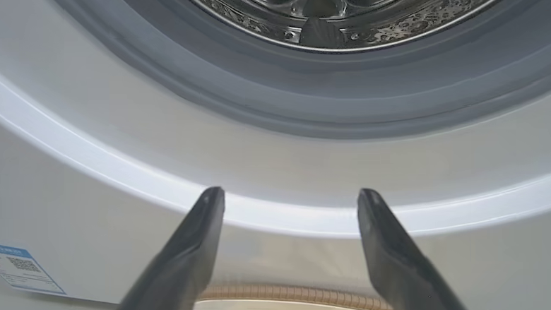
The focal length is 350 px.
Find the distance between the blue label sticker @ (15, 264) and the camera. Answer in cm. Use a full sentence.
In this image, the depth of the blue label sticker @ (15, 264) is roughly 33.7 cm.

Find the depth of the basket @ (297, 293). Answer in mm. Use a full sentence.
From the viewpoint of this photo, the basket @ (297, 293) is 302 mm away.

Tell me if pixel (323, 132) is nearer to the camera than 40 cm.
yep

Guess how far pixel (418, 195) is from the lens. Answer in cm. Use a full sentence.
Pixel (418, 195) appears at a camera distance of 23.0 cm.

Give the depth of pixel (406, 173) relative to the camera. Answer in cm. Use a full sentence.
The distance from the camera to pixel (406, 173) is 21.9 cm.

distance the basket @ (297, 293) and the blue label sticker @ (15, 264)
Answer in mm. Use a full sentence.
Going straight from the basket @ (297, 293) to the blue label sticker @ (15, 264) covers 270 mm.

